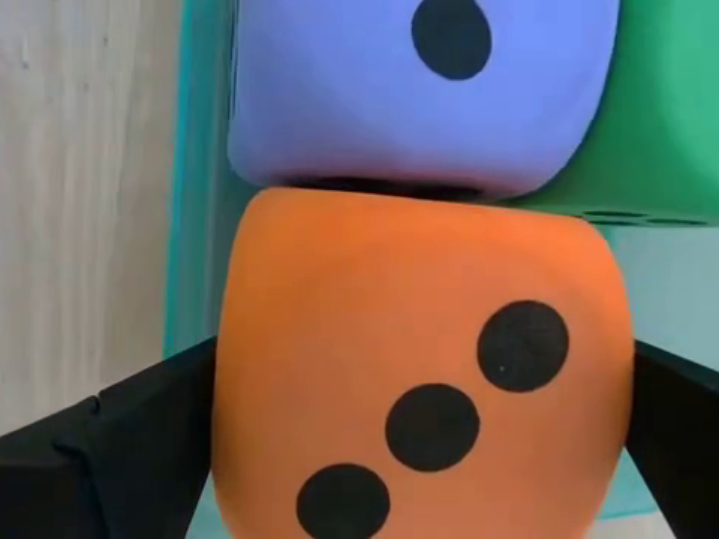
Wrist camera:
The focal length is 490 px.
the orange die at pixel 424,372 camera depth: 8.3 cm
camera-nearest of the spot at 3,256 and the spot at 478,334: The spot at 478,334
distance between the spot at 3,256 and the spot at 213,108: 7.6 cm
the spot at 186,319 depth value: 16.0 cm
